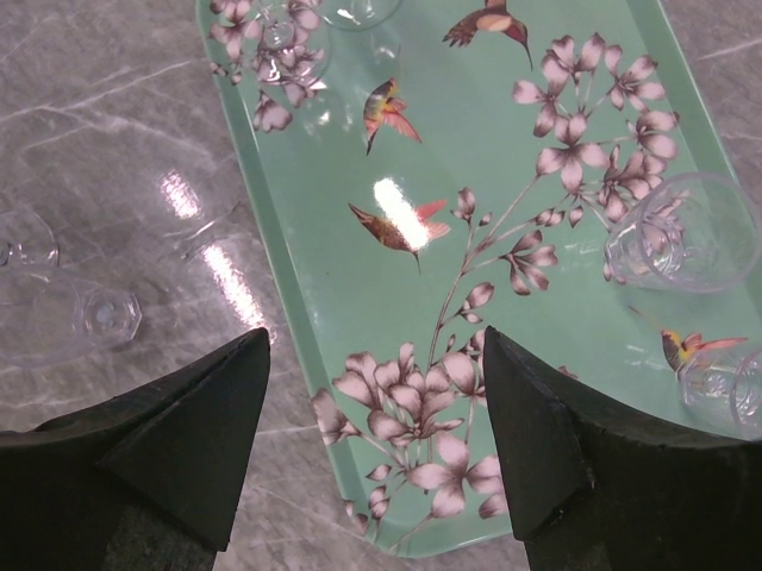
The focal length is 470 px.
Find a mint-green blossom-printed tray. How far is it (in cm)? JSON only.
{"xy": [441, 187], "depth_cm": 32.9}
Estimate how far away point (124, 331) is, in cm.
34.9
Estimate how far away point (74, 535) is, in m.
0.063
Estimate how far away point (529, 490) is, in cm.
9.7
